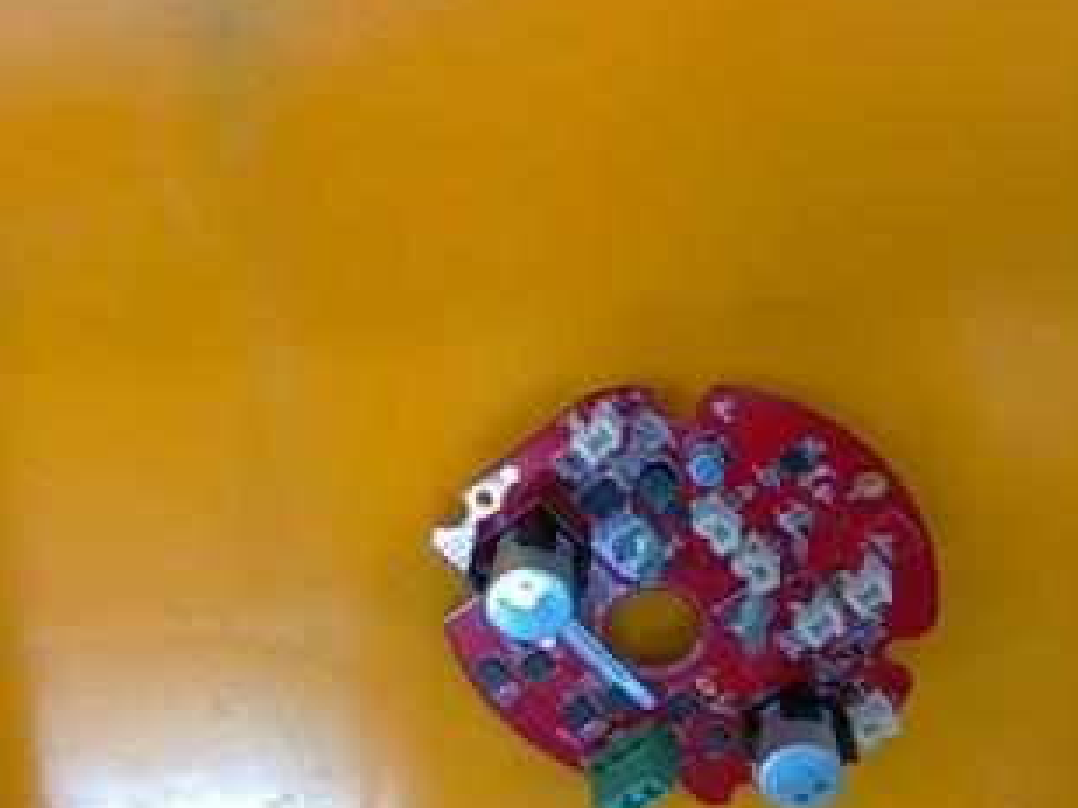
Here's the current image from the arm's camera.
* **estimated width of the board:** 87 millimeters.
